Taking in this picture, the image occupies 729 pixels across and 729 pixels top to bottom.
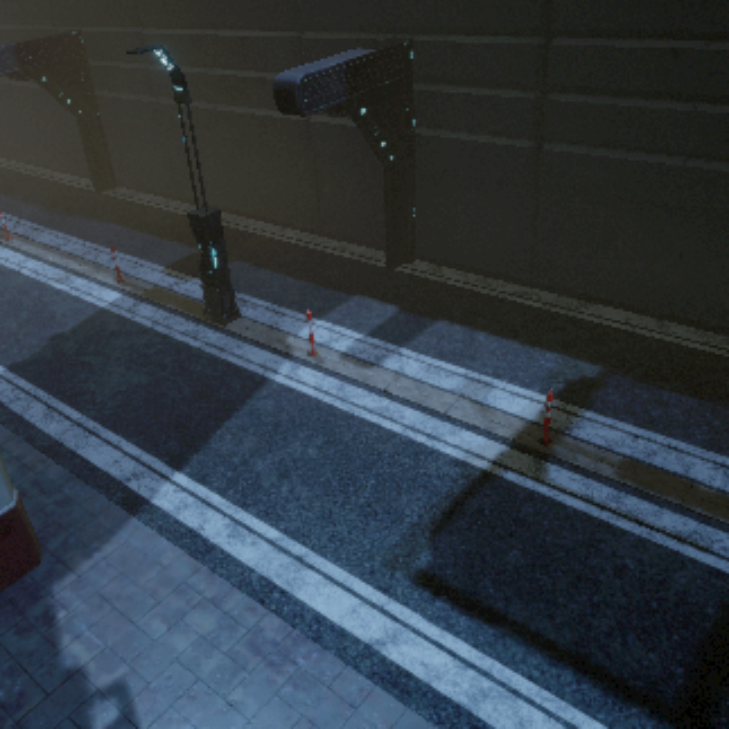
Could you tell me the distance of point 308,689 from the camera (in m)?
8.12

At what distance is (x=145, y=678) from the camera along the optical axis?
27.1 ft

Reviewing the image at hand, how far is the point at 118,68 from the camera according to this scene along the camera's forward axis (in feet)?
69.0

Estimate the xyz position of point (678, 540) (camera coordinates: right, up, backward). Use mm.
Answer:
(4031, -2293, -9843)

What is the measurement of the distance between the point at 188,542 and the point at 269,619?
1.85 meters

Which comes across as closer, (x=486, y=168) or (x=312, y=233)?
(x=486, y=168)

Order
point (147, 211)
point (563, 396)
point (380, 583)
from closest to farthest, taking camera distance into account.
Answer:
point (380, 583) < point (563, 396) < point (147, 211)

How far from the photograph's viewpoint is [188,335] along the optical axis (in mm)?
15089

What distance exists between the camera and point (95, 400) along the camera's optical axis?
13.2 m

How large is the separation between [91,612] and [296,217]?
42.4 feet

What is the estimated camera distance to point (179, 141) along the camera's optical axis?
21.2 m

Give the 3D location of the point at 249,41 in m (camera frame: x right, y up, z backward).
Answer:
(-2.88, 7.92, -17.52)

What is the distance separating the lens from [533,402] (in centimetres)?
1252

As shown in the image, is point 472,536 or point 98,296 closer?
point 472,536

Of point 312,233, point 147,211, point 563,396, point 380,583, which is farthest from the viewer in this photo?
point 147,211

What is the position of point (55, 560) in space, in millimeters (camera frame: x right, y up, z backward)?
(-4398, -2775, -9838)

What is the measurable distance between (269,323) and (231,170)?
7097 mm

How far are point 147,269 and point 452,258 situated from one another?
7.64m

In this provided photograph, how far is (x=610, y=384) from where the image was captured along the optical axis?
42.2 feet

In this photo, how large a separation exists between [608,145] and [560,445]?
5845 mm

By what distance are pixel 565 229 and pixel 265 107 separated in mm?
8258

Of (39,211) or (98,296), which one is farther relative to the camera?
(39,211)

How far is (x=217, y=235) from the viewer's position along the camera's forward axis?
1440 cm
